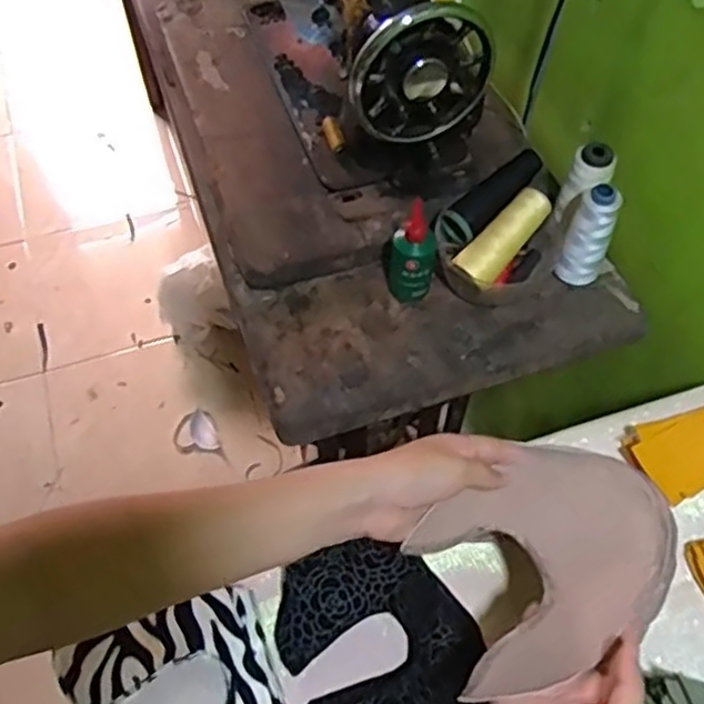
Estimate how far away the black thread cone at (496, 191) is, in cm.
73.7
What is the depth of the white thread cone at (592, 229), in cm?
72.6
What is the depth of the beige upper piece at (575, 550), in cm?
49.5
